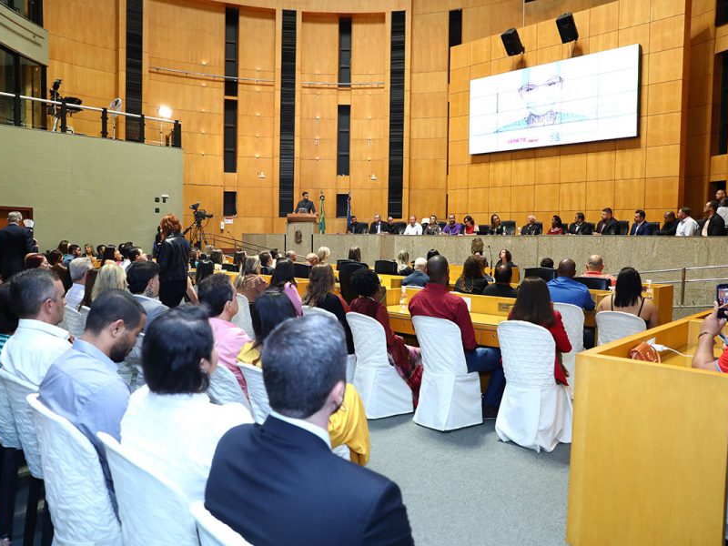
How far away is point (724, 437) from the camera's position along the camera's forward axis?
237cm

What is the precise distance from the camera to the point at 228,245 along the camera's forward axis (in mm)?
17094

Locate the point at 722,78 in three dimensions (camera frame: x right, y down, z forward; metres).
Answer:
(7.82, -4.23, 12.69)

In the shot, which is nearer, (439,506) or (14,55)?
(439,506)

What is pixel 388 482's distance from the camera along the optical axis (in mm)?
1207

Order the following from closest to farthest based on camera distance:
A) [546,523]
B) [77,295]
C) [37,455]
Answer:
[37,455] → [546,523] → [77,295]

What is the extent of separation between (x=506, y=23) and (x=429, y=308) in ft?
46.5

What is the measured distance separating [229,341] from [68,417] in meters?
1.27

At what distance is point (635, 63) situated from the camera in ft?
41.4

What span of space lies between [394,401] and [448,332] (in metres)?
0.86

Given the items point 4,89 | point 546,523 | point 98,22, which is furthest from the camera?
point 98,22

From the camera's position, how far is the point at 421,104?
56.5 feet

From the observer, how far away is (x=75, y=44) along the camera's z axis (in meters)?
15.0

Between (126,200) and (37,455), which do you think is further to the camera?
(126,200)

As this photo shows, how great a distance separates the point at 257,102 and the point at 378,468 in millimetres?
15623

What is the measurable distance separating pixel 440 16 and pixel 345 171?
524 cm

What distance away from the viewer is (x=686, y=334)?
4.04m

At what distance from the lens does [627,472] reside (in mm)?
2615

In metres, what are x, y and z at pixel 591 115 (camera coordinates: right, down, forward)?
(5.18, -3.60, 13.34)

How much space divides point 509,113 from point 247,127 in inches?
301

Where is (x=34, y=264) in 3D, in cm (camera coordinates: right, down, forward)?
(-309, -8, 557)

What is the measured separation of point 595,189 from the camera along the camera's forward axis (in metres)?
13.7

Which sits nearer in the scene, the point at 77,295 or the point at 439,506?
the point at 439,506
